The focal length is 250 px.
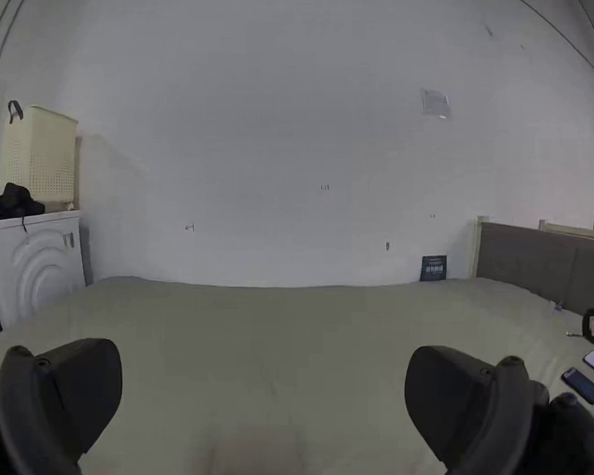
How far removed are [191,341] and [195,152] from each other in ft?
2.869

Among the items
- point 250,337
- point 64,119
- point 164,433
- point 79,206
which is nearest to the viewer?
point 164,433

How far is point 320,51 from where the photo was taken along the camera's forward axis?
108.4cm

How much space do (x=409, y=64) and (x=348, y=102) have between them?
49.6 cm

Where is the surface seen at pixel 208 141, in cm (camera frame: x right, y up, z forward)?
(-41.5, 46.2, 110.2)

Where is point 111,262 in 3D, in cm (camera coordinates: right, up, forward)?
(-100.2, -14.8, 112.7)

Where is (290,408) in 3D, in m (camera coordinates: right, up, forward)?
(-0.003, -0.328, 0.418)

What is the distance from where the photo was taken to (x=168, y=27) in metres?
0.974

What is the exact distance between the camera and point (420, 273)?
1.298 m

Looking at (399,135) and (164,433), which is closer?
(164,433)

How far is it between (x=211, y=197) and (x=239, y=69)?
66.6cm

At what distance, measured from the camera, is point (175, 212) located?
3.715 feet

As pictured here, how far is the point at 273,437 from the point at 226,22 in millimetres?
1681

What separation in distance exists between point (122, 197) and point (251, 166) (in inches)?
27.60

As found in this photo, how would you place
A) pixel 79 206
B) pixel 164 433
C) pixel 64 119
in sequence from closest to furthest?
pixel 164 433 < pixel 64 119 < pixel 79 206

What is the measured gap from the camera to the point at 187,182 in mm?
1119

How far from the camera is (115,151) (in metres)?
1.051

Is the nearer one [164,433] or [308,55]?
[164,433]

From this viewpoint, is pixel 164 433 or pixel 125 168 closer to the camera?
pixel 164 433

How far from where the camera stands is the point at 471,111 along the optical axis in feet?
3.952

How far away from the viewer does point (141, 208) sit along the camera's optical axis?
3.642ft

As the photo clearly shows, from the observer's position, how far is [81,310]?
0.654m

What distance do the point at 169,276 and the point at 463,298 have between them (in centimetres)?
139.6
